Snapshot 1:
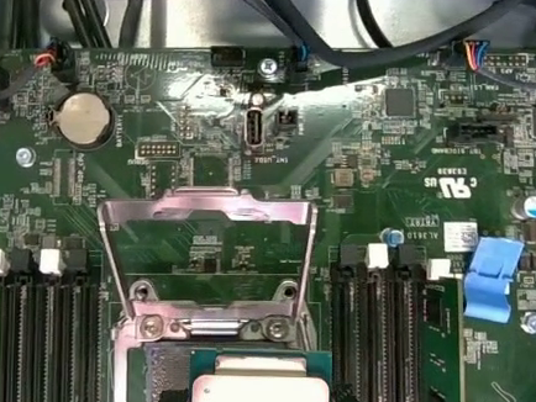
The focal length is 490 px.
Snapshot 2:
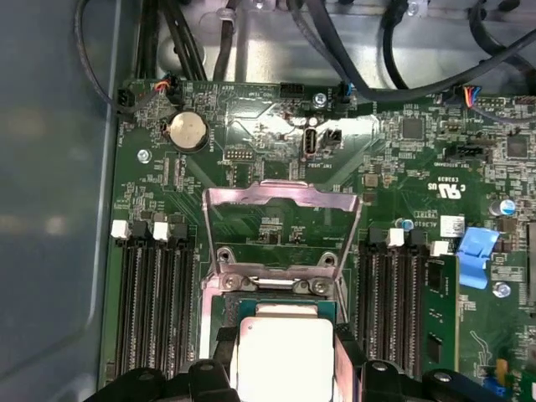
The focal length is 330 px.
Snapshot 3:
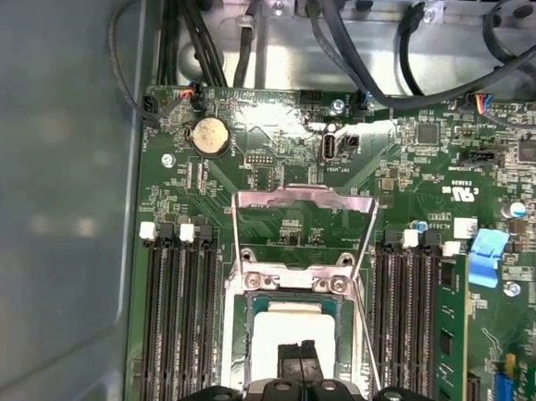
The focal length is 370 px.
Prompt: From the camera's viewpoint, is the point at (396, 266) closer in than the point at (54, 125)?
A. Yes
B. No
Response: B

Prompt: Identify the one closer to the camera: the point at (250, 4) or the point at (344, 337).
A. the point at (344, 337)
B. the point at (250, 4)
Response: A

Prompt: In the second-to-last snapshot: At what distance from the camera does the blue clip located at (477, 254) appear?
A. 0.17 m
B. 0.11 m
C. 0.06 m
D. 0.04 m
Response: A

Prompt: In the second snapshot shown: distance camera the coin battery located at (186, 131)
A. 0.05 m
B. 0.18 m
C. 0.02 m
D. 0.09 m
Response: B

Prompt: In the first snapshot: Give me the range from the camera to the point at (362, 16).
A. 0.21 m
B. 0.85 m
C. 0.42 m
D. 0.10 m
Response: A

